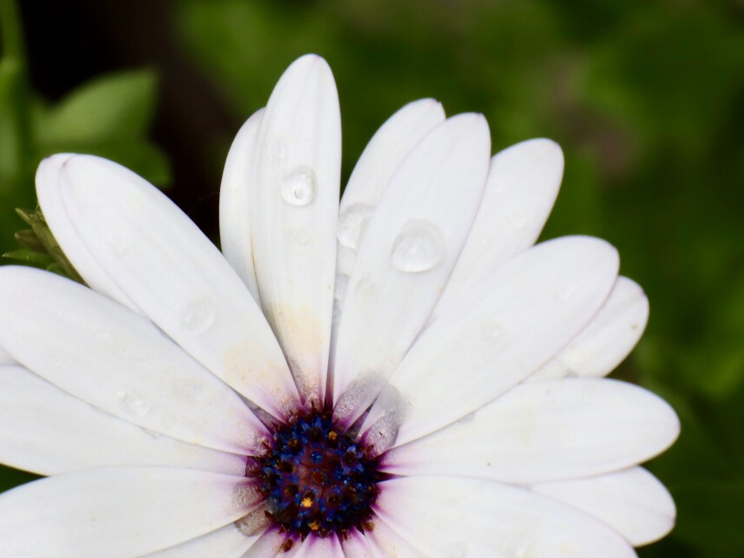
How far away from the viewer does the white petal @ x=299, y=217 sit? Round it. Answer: Roughly 13 centimeters from the viewpoint.
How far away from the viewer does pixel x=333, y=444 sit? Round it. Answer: Roughly 14 centimeters from the viewpoint.
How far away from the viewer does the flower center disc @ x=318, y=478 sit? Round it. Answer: Roughly 14 centimeters from the viewpoint.
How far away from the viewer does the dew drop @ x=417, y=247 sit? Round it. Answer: Roughly 13 centimeters from the viewpoint.
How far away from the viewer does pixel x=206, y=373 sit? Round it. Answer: Roughly 14 centimeters from the viewpoint.
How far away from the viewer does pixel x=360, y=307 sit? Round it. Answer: Roughly 14 centimeters from the viewpoint.
